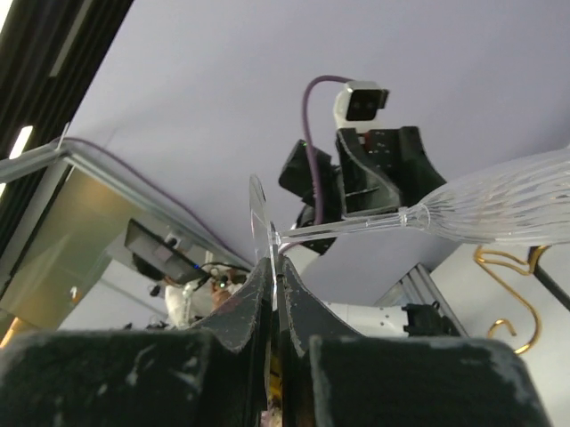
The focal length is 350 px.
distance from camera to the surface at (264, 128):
32.2 inches.
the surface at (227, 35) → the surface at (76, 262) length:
146.0 inches.
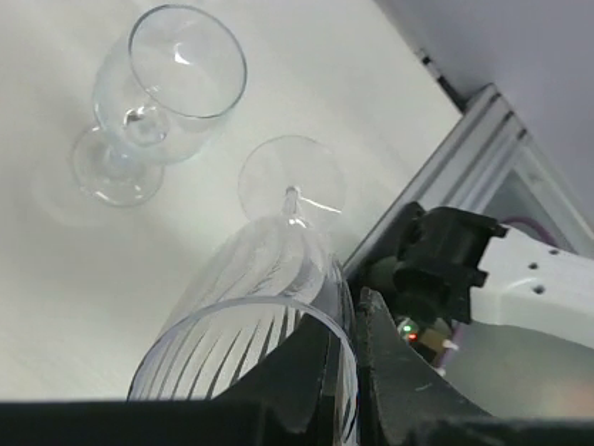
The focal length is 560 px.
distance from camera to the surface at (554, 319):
15.1 inches.
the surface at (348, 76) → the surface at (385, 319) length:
19.7 inches.
